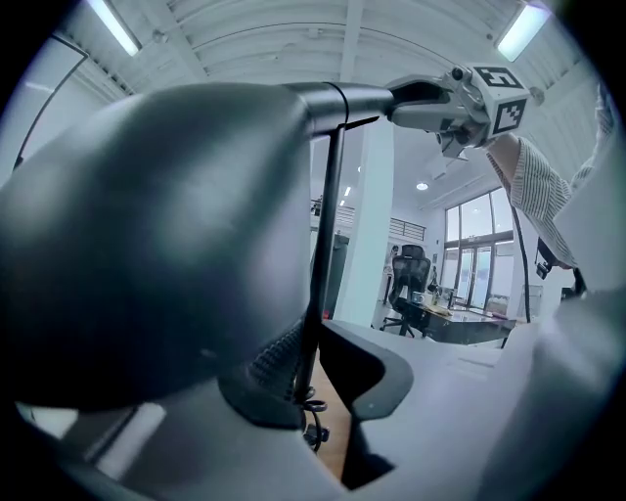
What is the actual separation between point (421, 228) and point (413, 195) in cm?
180.5

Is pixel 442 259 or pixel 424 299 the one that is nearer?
pixel 424 299

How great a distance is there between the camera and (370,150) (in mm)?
1004

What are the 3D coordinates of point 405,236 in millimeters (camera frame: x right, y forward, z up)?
(4717, 6868, 626)

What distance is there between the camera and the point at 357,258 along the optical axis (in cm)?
93.0

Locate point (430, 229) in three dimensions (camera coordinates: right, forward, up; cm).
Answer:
(614.9, 653.4, 99.9)

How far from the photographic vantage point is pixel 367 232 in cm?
94.3

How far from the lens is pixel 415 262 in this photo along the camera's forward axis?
1.647 meters

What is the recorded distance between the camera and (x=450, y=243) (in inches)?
219.00

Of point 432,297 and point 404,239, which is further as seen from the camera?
point 404,239

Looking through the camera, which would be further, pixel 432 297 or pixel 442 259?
pixel 442 259

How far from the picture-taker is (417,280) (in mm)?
1604

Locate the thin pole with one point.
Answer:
(323, 244)

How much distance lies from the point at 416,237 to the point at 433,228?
110.2 centimetres

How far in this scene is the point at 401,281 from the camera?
179.3 cm

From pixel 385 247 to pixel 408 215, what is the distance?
7.634 metres

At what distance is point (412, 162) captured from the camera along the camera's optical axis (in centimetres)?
459.1

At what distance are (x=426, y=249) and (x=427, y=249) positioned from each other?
5.1cm
